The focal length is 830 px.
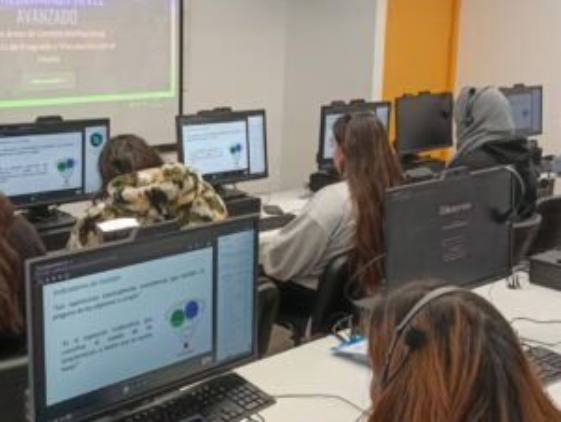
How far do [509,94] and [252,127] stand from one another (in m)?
2.59

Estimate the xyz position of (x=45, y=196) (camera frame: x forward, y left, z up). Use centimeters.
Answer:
(354, 102, 6)

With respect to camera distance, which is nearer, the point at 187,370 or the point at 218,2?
the point at 187,370

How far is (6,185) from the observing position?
3396mm

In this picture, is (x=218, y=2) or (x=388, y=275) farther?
(x=218, y=2)

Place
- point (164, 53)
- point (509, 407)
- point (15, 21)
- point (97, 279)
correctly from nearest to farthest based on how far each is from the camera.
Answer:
point (509, 407) < point (97, 279) < point (15, 21) < point (164, 53)

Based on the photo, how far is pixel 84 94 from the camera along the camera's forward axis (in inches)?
221

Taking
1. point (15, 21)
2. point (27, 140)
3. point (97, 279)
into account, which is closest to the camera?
point (97, 279)

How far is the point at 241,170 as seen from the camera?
4.46 metres

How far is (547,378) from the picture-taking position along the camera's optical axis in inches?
85.4

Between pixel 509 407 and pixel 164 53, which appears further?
pixel 164 53

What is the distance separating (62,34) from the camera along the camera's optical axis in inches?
212

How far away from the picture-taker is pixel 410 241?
2.15 m

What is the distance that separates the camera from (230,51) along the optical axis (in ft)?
21.3

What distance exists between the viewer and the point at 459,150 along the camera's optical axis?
5.07 m

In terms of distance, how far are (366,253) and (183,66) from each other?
3.57 metres

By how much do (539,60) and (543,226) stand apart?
329 centimetres

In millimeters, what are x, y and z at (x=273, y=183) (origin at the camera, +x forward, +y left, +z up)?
(6954, 66, 227)

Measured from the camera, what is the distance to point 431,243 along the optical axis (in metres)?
2.22

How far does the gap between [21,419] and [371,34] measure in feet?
16.3

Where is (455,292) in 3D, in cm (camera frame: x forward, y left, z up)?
(119, -24, -11)

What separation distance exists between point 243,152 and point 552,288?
196cm

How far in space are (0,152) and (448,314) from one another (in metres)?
2.63
